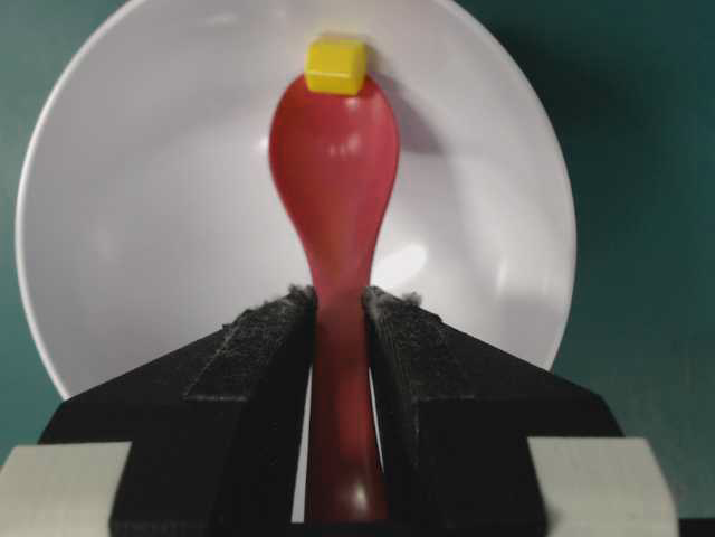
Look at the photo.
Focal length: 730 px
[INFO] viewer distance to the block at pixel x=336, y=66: 0.19 m.
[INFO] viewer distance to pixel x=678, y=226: 0.24 m.
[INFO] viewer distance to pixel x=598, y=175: 0.24 m.
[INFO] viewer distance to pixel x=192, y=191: 0.24 m.
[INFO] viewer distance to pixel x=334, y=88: 0.19 m.
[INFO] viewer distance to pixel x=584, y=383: 0.25 m.
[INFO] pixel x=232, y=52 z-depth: 0.22 m.
